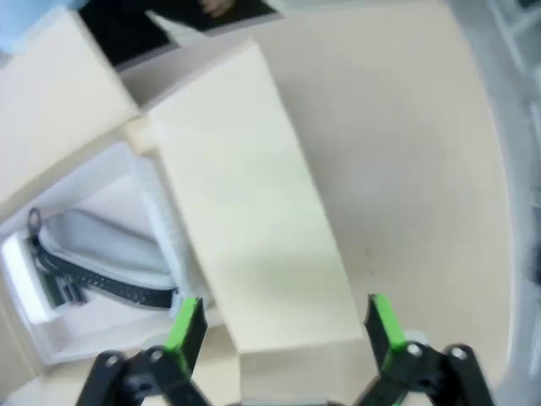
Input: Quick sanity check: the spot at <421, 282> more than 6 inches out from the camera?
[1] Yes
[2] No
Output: 1
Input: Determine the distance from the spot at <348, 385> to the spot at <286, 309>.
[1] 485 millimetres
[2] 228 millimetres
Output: 2
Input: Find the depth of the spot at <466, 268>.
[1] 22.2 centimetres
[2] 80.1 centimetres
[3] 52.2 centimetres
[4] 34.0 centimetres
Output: 4
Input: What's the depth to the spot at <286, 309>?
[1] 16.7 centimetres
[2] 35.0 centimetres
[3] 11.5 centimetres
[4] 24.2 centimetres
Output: 4
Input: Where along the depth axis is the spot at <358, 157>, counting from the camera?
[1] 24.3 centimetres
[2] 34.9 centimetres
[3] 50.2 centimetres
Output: 2
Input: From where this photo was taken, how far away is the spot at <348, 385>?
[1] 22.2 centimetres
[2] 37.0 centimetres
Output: 2
